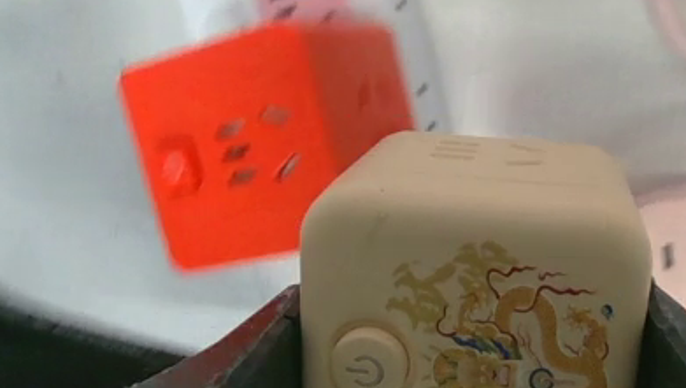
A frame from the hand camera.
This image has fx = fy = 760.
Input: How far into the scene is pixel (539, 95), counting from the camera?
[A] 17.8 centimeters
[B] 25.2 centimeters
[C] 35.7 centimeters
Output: B
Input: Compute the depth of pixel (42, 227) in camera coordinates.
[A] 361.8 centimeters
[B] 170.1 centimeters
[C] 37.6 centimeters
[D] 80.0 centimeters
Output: C
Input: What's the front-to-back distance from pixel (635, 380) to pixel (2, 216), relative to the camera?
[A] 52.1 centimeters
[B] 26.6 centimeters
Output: B
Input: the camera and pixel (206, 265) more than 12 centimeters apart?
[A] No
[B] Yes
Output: B
